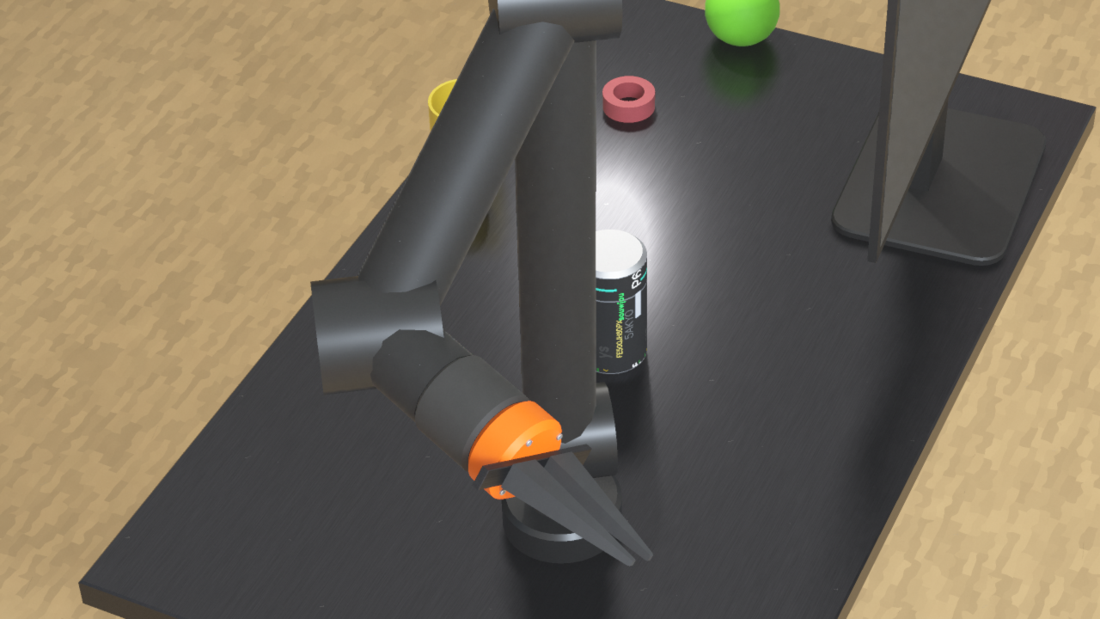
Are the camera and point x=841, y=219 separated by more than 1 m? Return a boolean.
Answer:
true
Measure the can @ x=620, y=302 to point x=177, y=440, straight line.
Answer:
1.16 m
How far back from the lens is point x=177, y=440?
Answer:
3.20 m
